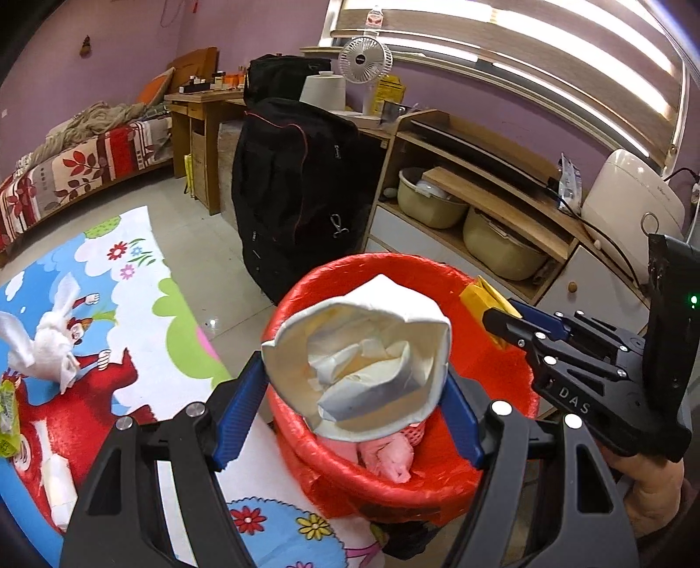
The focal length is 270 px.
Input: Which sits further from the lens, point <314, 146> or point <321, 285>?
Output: point <314, 146>
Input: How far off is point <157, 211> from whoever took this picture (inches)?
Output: 54.3 in
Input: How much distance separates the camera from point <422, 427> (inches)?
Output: 14.3 in
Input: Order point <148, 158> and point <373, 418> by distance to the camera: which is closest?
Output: point <373, 418>
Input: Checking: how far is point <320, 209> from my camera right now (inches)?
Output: 27.8 in
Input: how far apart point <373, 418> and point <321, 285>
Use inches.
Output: 7.1 in
